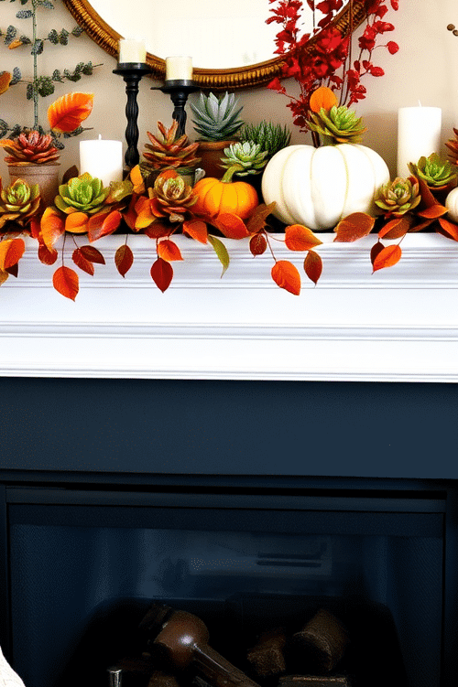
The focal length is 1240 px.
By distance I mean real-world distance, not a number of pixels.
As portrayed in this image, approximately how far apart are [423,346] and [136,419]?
589 mm

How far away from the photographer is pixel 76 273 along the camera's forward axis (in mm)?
2335

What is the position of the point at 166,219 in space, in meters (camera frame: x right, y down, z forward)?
(-0.11, -0.22, 2.25)

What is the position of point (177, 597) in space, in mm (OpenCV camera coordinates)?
(-112, 551, 2658)

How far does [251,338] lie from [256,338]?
1 cm

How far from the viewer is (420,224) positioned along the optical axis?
223cm

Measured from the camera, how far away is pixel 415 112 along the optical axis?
2.29 m

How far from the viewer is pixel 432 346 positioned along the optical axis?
2346 mm

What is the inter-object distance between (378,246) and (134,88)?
0.56 meters

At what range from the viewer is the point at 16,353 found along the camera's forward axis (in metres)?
2.47

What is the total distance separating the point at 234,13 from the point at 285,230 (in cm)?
46

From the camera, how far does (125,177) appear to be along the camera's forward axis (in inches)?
94.2

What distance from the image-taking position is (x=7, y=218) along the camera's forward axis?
227cm

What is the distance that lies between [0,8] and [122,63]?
0.35 metres

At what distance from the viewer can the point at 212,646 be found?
264cm

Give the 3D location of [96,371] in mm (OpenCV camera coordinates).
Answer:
(-260, 56, 2444)

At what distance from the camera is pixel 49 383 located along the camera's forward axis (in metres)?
2.51

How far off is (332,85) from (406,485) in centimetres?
78
